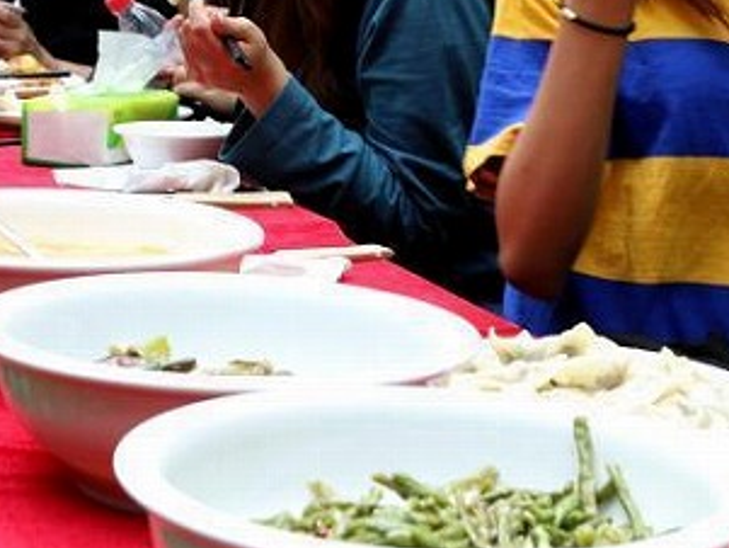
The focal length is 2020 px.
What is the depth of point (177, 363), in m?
1.59
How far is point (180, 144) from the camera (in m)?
2.89
